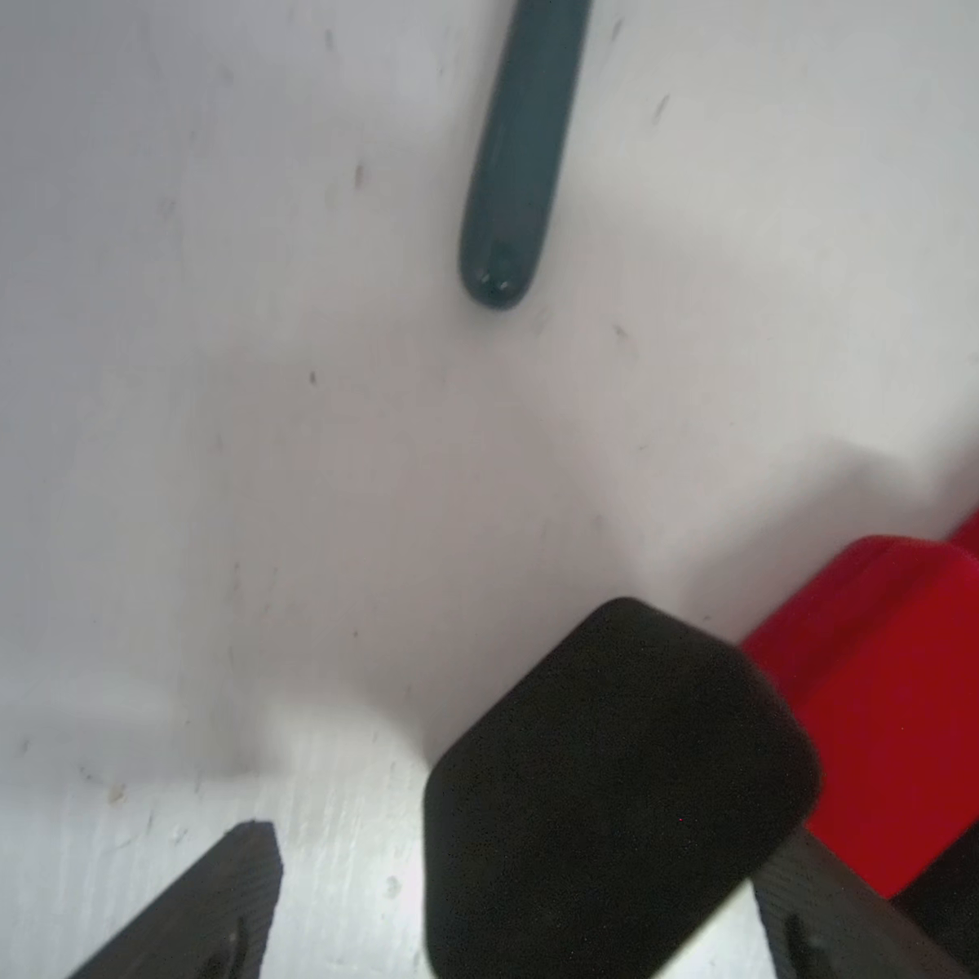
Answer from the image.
Is the gap between the fingertips and the spoon handle at (516, 170) smaller than 60 mm?

No.

